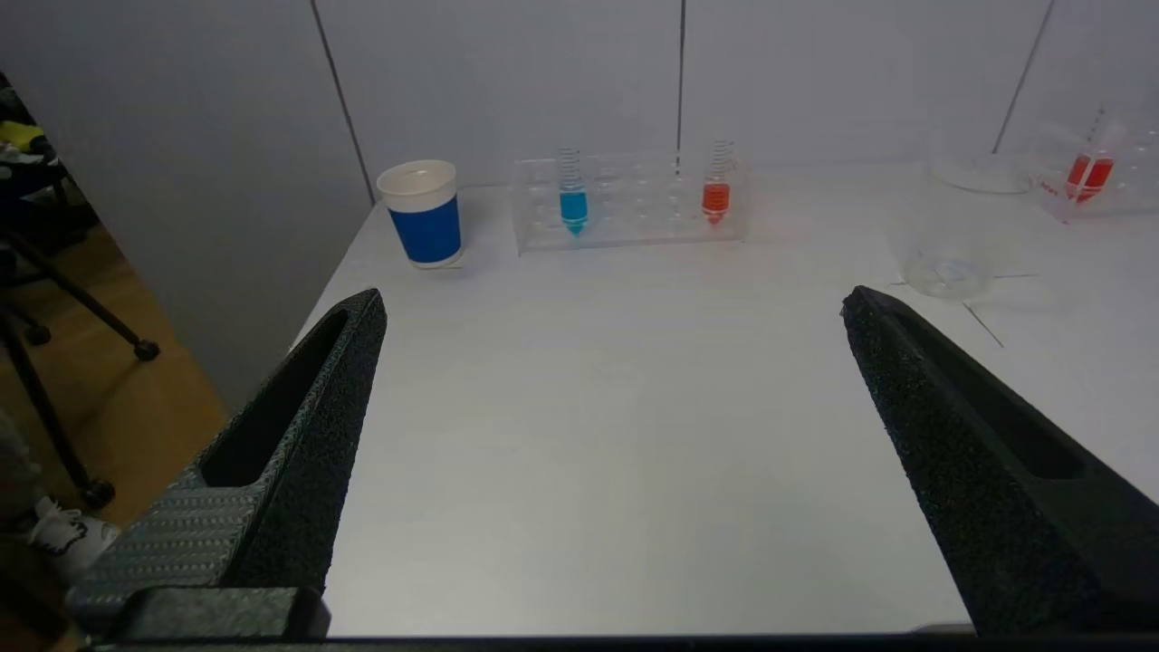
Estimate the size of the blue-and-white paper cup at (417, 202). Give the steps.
Real size ~ 11.1 cm
Endpoints: (414, 162), (424, 268)
Size in pixels = sqrt((424 - 414)**2 + (268 - 162)**2) = 106 px
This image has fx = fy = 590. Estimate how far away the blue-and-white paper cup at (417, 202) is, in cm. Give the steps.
Distance from the camera = focal length * real size / size in pixels = 590 * 11.1 / 106 = 61.8 cm
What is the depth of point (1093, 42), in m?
0.644
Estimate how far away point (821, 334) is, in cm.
48.5
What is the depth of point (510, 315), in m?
0.538
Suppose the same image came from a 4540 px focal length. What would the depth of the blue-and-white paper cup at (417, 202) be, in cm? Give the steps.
Distance from the camera = focal length * real size / size in pixels = 4540 * 11.1 / 106 = 475.4 cm
